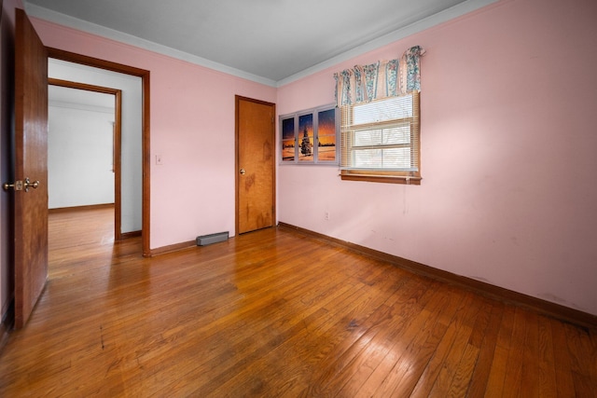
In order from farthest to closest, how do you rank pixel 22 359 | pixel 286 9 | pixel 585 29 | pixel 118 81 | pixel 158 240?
pixel 118 81, pixel 158 240, pixel 286 9, pixel 585 29, pixel 22 359

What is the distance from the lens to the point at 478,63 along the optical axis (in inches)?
90.4

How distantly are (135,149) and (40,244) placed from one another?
7.70ft

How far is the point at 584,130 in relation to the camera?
1.84 meters

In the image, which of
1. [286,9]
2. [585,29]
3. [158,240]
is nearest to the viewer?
[585,29]

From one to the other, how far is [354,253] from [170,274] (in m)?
2.25

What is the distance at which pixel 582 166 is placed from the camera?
187cm

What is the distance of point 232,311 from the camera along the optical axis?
2012 millimetres

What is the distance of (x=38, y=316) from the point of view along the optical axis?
6.27 feet

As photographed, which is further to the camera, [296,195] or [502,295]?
[296,195]

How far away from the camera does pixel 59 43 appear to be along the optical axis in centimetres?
257

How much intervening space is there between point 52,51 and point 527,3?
4.39 metres

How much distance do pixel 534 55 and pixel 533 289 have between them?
1.93 meters

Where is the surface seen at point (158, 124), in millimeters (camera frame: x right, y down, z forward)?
(-1811, -963, 3215)

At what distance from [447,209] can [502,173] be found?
1.82 feet

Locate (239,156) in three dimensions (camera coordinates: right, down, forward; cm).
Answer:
(-97, -70, 409)

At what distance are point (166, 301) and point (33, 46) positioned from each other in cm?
230

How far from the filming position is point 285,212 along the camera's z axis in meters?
4.58

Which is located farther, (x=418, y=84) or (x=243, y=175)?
(x=243, y=175)

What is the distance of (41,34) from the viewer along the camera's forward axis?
98.0 inches

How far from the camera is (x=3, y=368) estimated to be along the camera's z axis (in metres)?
1.41

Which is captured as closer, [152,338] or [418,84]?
[152,338]

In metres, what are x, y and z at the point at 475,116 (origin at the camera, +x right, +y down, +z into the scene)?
(1.65, -0.77, 2.33)
